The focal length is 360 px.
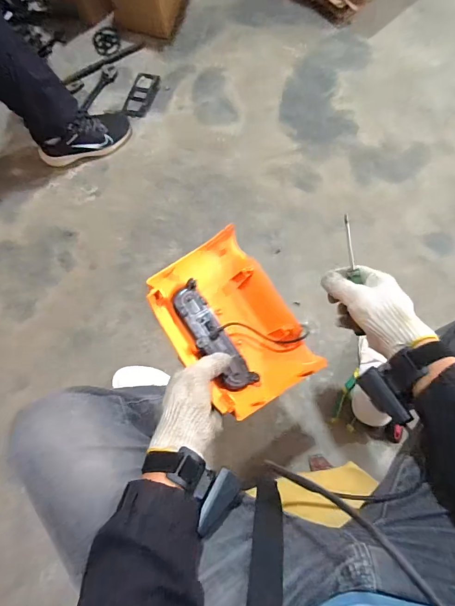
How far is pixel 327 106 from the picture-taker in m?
1.03

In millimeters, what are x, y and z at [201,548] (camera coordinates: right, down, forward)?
(-27, 254, 371)

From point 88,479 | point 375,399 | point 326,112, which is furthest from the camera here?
point 326,112

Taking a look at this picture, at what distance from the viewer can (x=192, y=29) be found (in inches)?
43.28

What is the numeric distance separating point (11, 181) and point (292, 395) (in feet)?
3.18

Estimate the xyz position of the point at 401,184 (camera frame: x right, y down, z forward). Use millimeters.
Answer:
(452, -309, 934)

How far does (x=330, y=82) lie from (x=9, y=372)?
3.909 feet

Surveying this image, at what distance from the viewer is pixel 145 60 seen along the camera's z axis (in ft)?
3.49

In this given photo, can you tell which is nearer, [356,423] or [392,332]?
[392,332]

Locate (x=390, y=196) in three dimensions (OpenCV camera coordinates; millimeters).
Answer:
(415, -272, 916)

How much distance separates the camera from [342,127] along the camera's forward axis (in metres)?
1.01

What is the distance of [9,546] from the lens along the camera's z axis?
0.83 meters

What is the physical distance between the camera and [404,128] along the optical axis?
95.7 cm

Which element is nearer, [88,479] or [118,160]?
[88,479]

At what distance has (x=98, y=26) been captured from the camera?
110.5 centimetres

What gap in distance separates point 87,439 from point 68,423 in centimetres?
2.8

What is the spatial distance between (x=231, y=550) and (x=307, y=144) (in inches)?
38.28

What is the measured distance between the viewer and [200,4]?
1111 millimetres

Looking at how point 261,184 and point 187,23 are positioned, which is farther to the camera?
point 187,23

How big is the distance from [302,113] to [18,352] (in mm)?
1014

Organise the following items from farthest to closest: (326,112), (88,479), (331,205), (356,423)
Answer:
(326,112) → (331,205) → (356,423) → (88,479)

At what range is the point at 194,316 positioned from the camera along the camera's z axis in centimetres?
48.9

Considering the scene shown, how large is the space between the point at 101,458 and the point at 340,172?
0.91m
